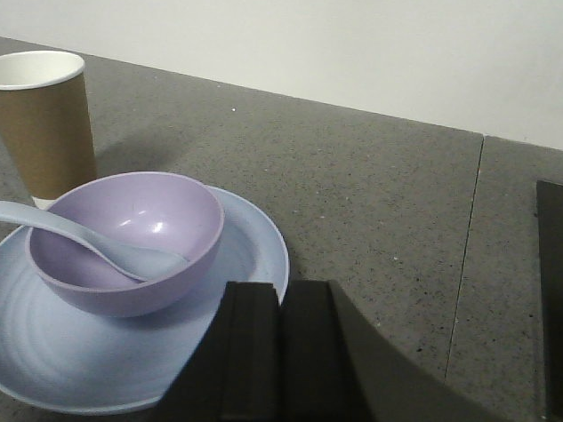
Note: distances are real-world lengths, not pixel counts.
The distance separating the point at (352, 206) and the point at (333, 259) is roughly 3.3 inches.
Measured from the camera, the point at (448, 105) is 23.2 inches away.
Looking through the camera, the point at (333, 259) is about 15.0 inches away.
